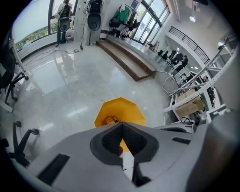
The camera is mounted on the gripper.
[request] Work out how far the surface at <71, 114> is from the camera's viewpoint. Report lengths in mm.
[reply] 371
[request] Depth to the bin at <119, 110>, please. Report lengths in mm.
[reply] 392
[request] Has the surface at <135, 67> got more than 2000 millimeters of space between it and the camera? True or false?
[reply] false
[request] How far are the bin at <119, 110> and the low wooden step platform at <127, 62> from each other? Report lengths in mm.
[reply] 922
[request] Give me the direct distance from the cup at <110, 121> to the surface at <141, 90>. Report lengths in mm.
[reply] 625
